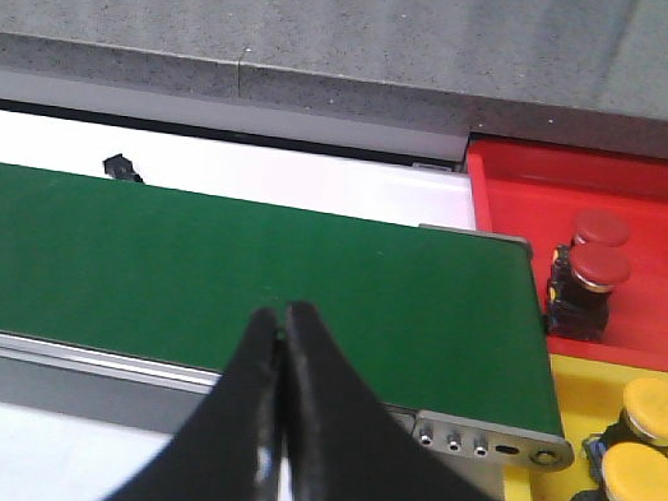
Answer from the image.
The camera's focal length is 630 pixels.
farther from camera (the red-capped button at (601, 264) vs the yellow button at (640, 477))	red-capped button
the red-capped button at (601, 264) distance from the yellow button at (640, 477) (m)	0.15
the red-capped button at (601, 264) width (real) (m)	0.04
